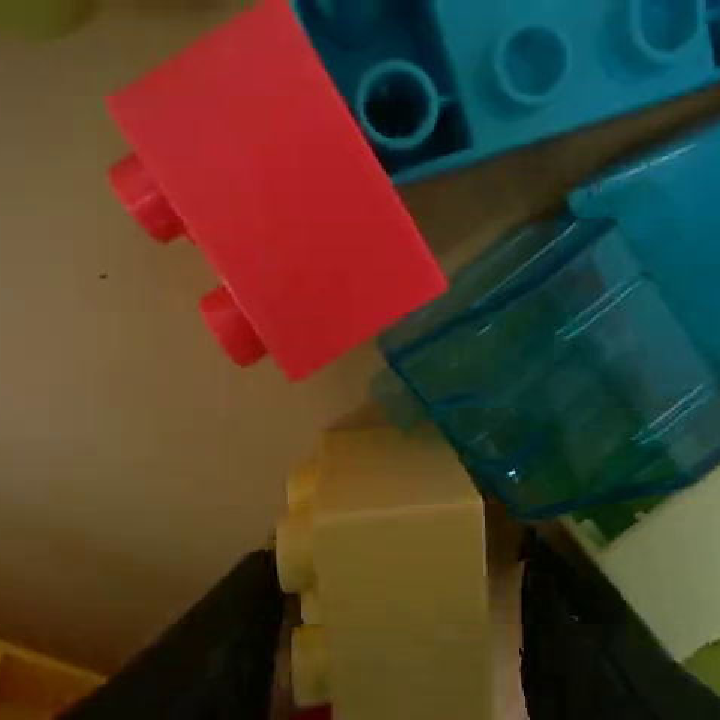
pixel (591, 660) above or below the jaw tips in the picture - Below.
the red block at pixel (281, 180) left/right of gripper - Left.
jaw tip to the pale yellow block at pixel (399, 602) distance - 0.03 m.
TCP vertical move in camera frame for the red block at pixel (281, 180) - Up.
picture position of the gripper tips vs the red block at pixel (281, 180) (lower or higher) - Lower.
